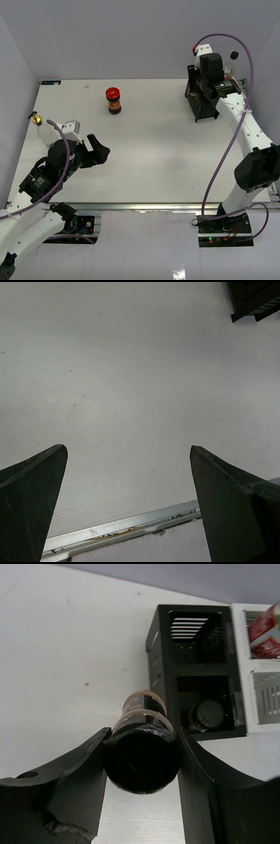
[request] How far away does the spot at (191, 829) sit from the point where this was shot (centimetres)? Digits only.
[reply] 8.9
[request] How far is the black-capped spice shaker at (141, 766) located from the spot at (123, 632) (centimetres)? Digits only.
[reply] 35.7
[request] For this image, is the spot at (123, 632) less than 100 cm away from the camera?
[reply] yes
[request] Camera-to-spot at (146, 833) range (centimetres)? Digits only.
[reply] 38.8
